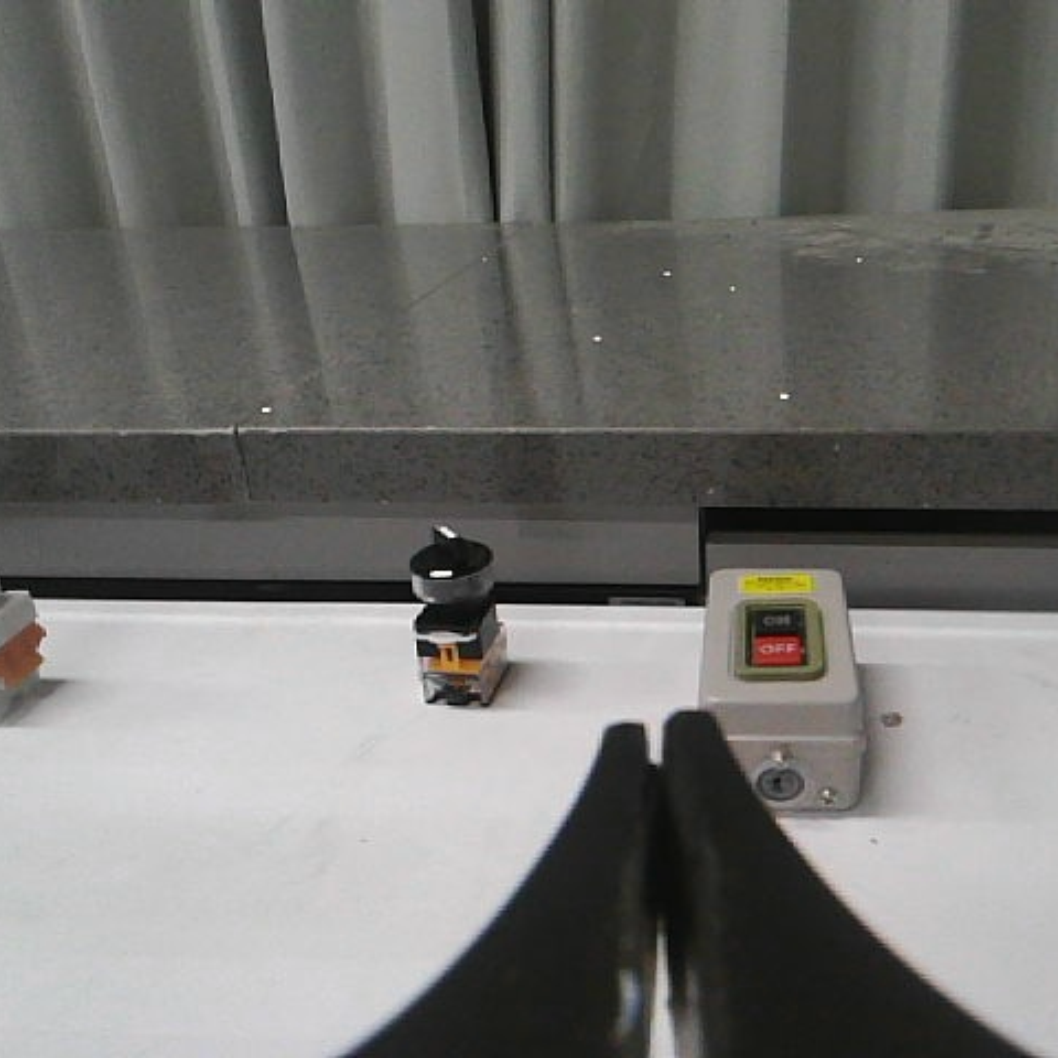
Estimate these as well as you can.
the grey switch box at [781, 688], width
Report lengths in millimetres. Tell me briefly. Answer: Approximately 56 millimetres.
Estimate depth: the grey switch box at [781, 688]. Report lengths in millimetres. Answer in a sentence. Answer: The grey switch box at [781, 688] sits about 384 millimetres away.
